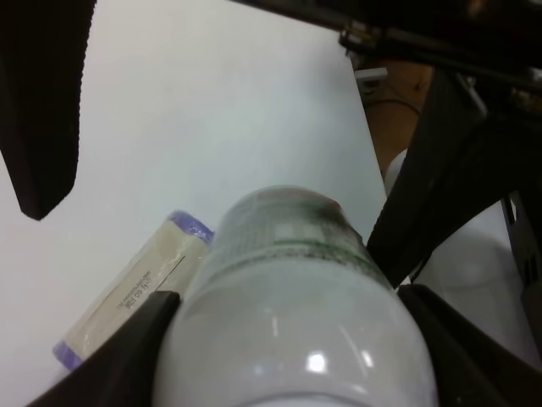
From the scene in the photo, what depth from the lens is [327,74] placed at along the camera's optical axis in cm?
44.3

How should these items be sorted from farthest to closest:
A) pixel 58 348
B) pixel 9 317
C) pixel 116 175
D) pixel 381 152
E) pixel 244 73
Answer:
pixel 381 152 → pixel 244 73 → pixel 116 175 → pixel 9 317 → pixel 58 348

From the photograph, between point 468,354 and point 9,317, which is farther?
point 9,317

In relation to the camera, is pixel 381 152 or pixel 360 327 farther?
pixel 381 152

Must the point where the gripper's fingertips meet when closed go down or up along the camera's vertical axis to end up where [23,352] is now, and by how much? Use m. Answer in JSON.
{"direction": "down", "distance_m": 0.068}

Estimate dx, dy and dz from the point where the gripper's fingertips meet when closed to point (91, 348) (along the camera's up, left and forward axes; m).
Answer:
(-0.051, 0.104, 0.167)

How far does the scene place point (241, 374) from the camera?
7.6cm

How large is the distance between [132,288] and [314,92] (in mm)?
227

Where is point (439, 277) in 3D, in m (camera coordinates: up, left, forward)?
(-0.080, -0.182, 0.567)

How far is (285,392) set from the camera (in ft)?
0.245

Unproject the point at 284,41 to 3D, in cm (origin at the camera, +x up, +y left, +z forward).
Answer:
(14.0, -0.9, 44.8)

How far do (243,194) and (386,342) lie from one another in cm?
31.3

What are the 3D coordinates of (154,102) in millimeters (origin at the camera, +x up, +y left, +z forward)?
(82, 95, 413)

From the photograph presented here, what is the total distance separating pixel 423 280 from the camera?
0.564m

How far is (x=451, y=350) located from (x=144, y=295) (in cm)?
24.1

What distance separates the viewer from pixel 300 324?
81 millimetres

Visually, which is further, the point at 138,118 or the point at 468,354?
the point at 138,118

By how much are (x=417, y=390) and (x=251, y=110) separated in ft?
1.192

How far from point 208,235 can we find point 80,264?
0.104 metres

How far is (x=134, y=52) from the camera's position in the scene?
425mm

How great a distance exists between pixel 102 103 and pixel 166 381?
362 mm

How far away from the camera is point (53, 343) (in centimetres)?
34.3

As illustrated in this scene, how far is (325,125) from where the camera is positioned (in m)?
0.426

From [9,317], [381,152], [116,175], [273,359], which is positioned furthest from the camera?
[381,152]

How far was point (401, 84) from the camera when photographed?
1.270 meters

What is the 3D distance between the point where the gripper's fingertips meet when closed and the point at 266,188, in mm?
263

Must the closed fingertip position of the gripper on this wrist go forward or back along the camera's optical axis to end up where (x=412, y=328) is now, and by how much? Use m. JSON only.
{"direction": "back", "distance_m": 0.028}
